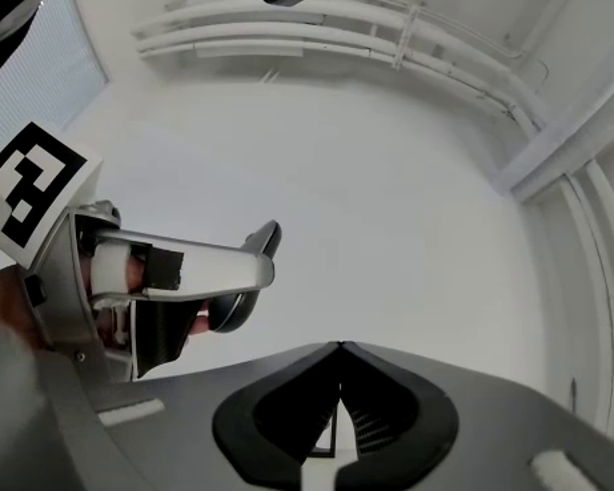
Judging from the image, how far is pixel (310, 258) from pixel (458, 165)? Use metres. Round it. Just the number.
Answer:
1.06
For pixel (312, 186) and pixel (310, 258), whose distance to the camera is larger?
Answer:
pixel (312, 186)
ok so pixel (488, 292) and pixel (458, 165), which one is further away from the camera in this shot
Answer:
pixel (458, 165)
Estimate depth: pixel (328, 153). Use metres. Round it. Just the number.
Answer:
0.93
